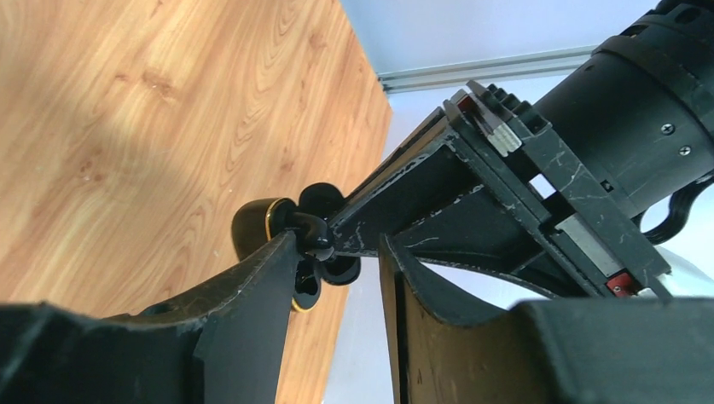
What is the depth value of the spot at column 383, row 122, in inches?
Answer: 28.4 in
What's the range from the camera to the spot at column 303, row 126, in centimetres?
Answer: 48.2 cm
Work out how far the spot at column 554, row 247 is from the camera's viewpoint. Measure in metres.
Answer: 0.131 m
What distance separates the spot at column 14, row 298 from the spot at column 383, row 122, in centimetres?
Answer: 60.7 cm
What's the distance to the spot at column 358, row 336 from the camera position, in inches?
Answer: 22.5 in
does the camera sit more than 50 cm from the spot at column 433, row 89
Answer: Yes
